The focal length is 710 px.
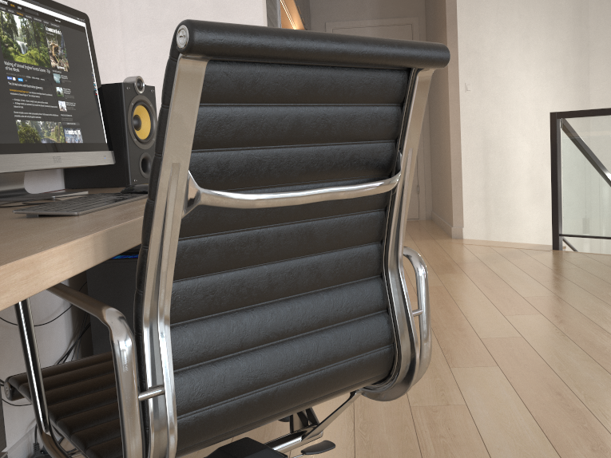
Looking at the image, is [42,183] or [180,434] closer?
[180,434]

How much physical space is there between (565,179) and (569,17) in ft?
8.85

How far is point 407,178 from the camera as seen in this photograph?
44.6 inches

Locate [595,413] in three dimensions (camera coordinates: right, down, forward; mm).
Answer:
(875, 558, 2132)

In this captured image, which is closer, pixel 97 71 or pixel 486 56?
pixel 97 71

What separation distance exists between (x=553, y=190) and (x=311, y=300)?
4418 mm

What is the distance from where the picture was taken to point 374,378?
3.92ft

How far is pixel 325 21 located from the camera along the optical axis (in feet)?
24.3

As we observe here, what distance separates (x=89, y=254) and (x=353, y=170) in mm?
402

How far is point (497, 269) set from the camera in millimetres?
4534

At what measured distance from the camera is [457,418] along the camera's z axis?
2158mm

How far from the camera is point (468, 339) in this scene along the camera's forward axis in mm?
2993

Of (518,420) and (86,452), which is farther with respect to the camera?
(518,420)

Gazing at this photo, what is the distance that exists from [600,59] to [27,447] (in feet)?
22.8

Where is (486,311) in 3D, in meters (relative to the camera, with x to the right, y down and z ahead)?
(0.88, 0.40, 3.45)

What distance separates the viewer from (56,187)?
2.26 metres

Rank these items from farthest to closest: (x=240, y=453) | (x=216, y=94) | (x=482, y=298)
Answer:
1. (x=482, y=298)
2. (x=240, y=453)
3. (x=216, y=94)

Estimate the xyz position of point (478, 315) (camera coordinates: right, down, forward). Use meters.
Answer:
(0.83, 0.41, 3.39)

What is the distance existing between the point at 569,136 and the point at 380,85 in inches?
171

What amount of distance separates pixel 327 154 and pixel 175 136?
0.27 m

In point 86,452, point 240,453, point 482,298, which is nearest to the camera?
point 86,452

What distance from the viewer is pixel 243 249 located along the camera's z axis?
0.97 meters

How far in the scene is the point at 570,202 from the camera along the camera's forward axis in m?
5.04
